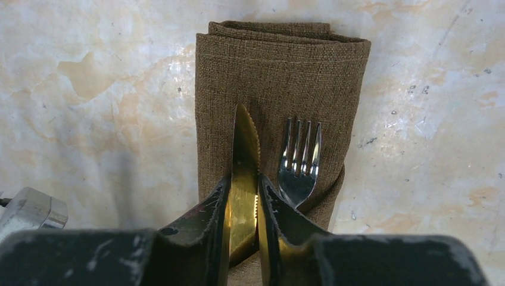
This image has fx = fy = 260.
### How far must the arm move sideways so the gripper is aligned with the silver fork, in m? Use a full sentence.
Compared with the fingertips, the silver fork sits off to the side by 0.030 metres to the right.

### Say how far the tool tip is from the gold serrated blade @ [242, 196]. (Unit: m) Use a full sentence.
The gold serrated blade @ [242, 196] is located 0.013 metres from the end effector's fingertips.

